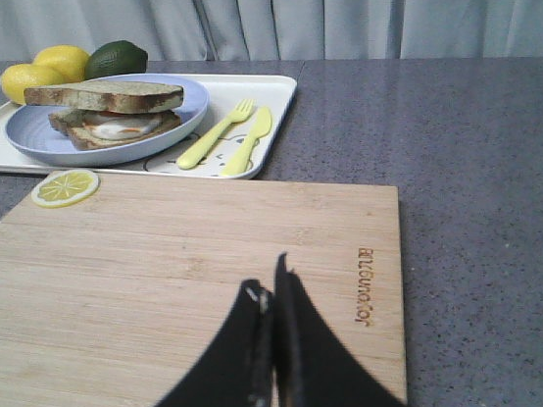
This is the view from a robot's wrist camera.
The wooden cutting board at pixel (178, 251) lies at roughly 36.0 centimeters from the camera.
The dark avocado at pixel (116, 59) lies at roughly 62.9 centimeters from the camera.
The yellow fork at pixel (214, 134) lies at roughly 52.6 centimeters from the camera.
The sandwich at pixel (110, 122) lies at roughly 49.5 centimeters from the camera.
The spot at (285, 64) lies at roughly 72.9 centimeters from the camera.
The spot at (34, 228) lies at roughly 39.6 centimeters from the camera.
